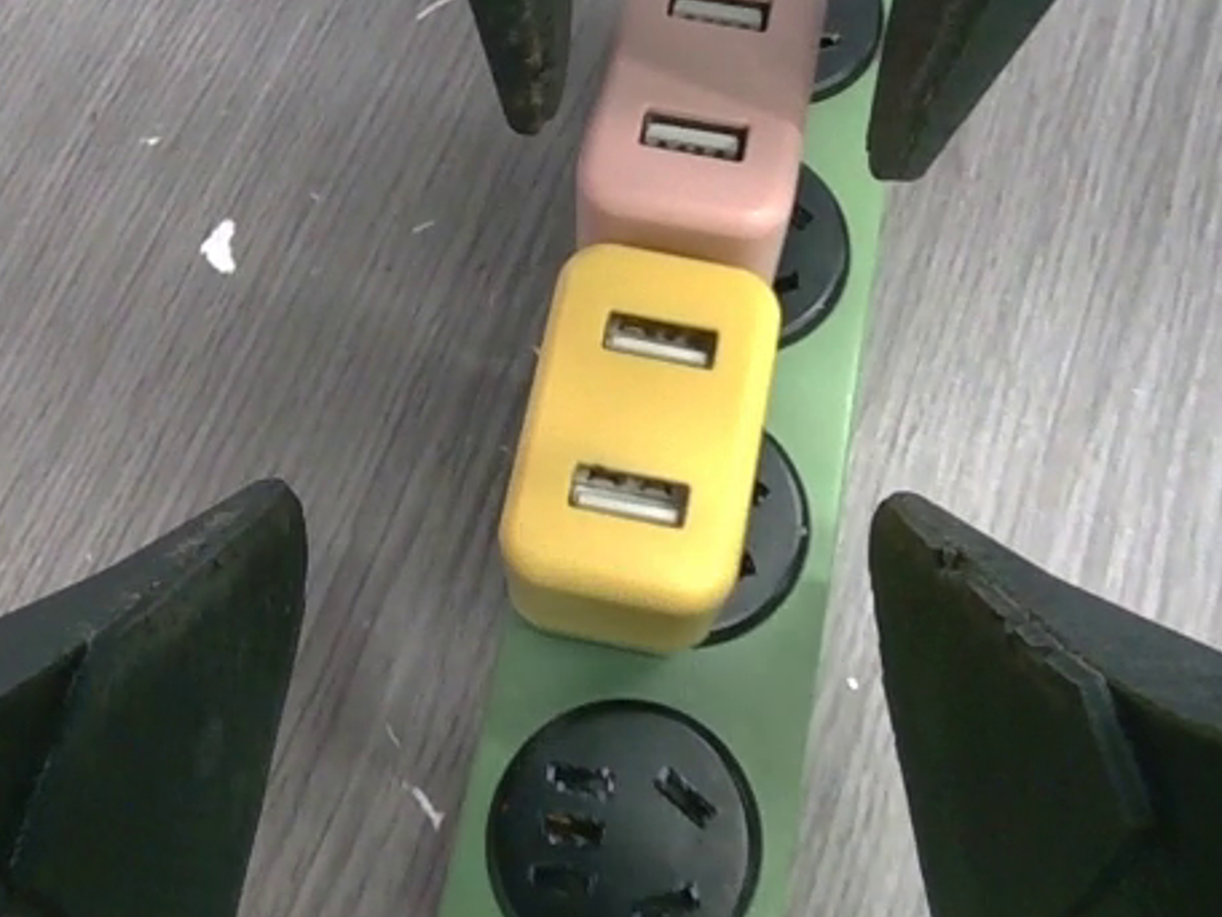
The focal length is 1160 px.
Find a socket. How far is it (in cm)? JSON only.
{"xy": [625, 835], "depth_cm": 15.3}
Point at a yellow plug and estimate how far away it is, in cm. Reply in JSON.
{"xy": [641, 441], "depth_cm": 12.3}
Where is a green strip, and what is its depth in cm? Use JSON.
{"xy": [743, 682], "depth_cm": 16.2}
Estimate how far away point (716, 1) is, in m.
0.143
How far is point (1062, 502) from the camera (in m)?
0.201
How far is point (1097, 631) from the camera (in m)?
0.096
